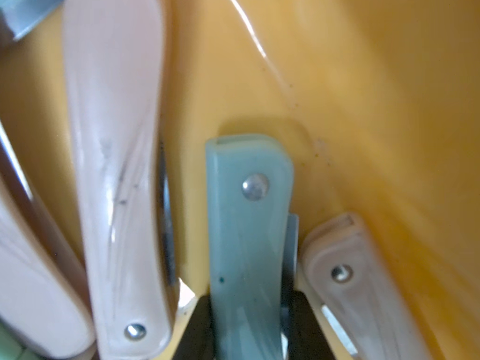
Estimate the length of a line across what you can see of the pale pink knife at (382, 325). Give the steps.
Actual size ≈ 2.1 cm
Edge pixels: (344, 345), (410, 311)
Size in pixels = √((410 − 344)² + (345 − 311)²) = 74 px
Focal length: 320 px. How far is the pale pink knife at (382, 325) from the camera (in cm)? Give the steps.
Depth = focal length × actual size ÷ size in pixels = 320 × 2.1 ÷ 74 = 9.1 cm
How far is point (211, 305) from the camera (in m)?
0.084
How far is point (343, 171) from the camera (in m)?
0.087
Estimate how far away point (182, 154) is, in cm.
8.3
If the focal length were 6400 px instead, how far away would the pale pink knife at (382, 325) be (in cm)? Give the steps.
Depth = focal length × actual size ÷ size in pixels = 6400 × 2.1 ÷ 74 = 181.6 cm
